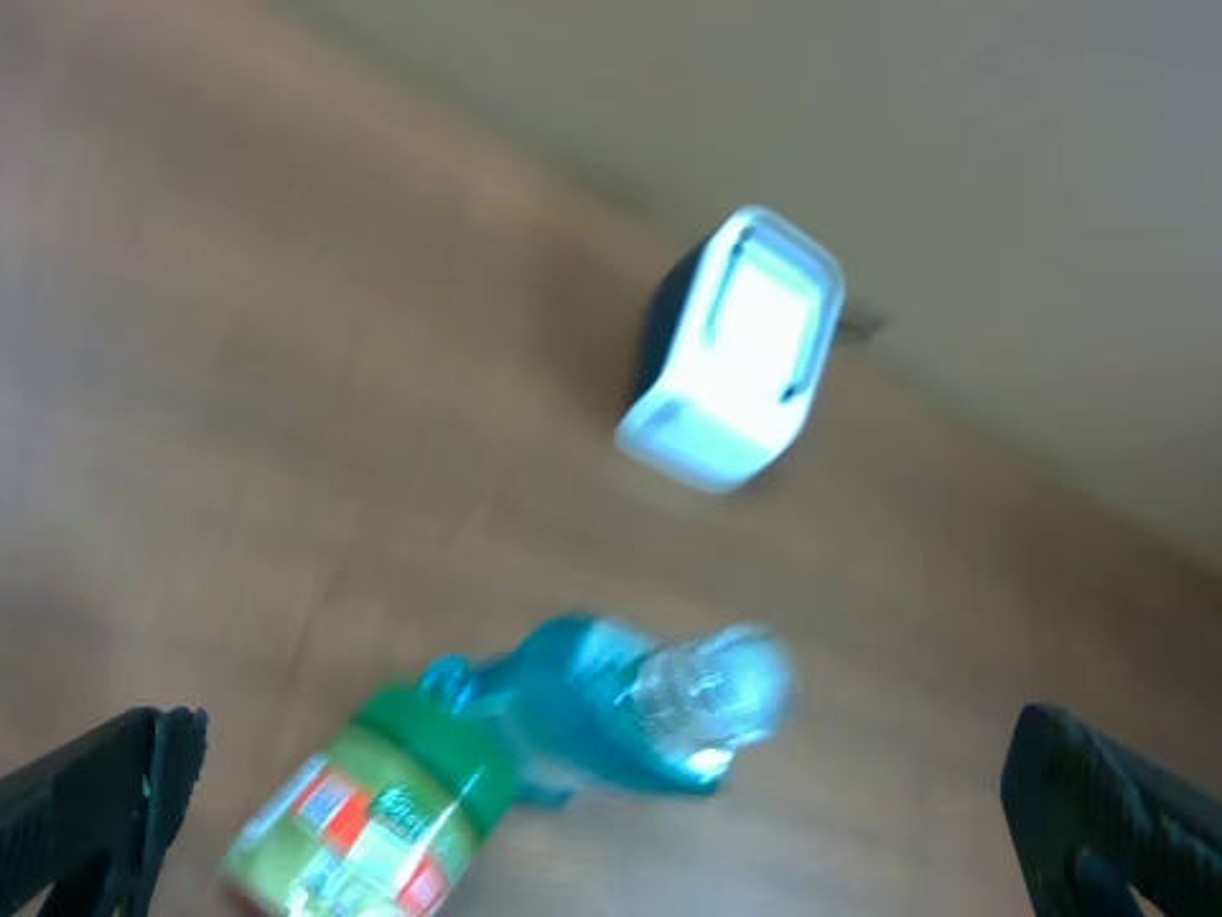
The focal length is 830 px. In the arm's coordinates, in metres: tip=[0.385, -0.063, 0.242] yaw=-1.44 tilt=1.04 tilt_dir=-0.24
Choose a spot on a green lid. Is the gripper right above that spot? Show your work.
Green lid: pixel (444, 739)
Going straight down, the gripper lands at: (203, 832)
Gap right in the image ~ 0.063 m
Gap up in the image ~ 0.030 m
Image right, in the arm's axes = (cos(yaw), sin(yaw)) = (cos(-1.44), sin(-1.44)) = (0.130, -0.991)
Image up, in the arm's axes = (-sin(yaw), cos(yaw)) = (0.991, 0.130)
Move = gap right * image right + gap up * image up = 0.063 * (0.130, -0.991) + 0.030 * (0.991, 0.130) = (0.038, -0.059) m
Goal = tip + move = (0.385, -0.063) + (0.038, -0.059) = (0.423, -0.122) m
Distance to move = sqrt(0.038**2 + (-0.059)**2) = 0.070 m
Lined up (within 0.02 m)? 0.070 >= 0.02, so no
